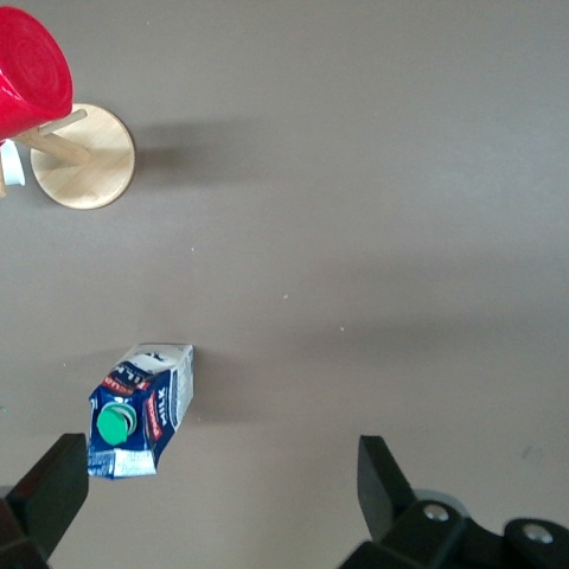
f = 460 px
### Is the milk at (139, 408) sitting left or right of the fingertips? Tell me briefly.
The answer is left.

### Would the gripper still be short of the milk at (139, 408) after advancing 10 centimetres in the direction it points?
Yep.

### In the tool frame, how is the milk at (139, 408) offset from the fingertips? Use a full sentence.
It's 9.1 centimetres to the left, 6.7 centimetres down and 24.5 centimetres forward in the gripper's frame.

